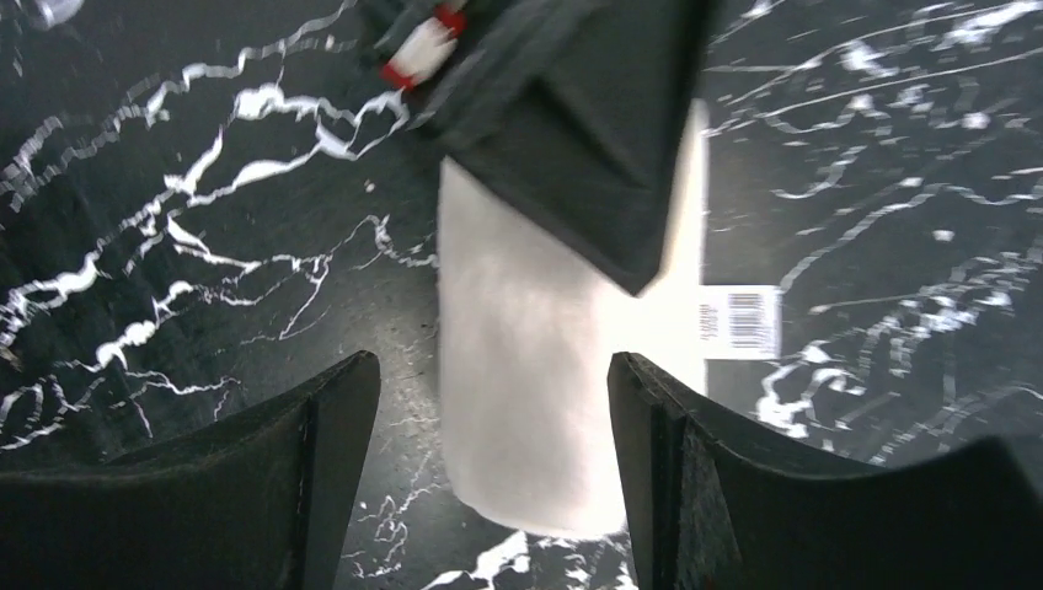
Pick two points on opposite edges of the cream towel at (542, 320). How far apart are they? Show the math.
Actual size: about 10.0 cm
Edges: (440, 320), (696, 320)
Size in pixels = 696 - 440 = 256 px
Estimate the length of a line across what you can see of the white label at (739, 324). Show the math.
Actual size: about 3.2 cm
Edges: (739, 285), (739, 359)
Size in pixels = 359 - 285 = 74 px
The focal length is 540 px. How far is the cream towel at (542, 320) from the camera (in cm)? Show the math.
Depth = focal length * actual size / size in pixels = 540 * 10.0 / 256 = 21.1 cm
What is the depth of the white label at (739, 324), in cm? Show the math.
Depth = focal length * actual size / size in pixels = 540 * 3.2 / 74 = 23.4 cm
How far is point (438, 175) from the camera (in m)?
0.222
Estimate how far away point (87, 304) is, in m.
0.225
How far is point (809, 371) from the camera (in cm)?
22.8
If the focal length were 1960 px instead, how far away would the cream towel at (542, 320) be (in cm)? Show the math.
Depth = focal length * actual size / size in pixels = 1960 * 10.0 / 256 = 76.6 cm
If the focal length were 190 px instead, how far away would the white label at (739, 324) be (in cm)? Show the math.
Depth = focal length * actual size / size in pixels = 190 * 3.2 / 74 = 8.2 cm
